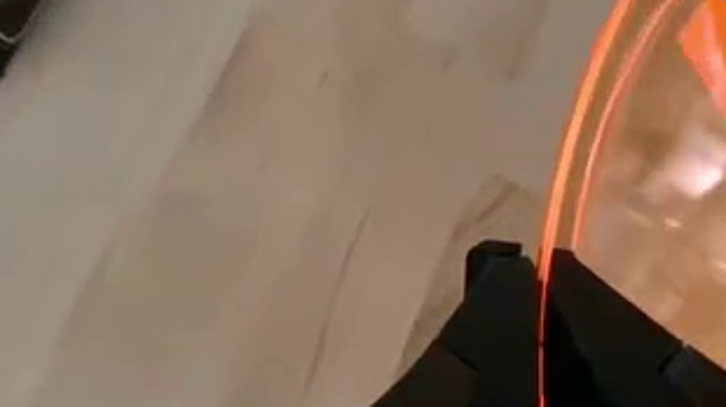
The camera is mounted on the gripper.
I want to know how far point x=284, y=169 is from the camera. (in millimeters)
251
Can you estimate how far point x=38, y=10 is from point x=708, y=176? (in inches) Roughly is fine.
8
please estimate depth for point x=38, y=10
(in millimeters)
244
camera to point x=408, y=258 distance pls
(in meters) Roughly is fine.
0.26
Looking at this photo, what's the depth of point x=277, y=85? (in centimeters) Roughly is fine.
25
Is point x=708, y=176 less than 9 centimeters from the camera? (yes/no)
no
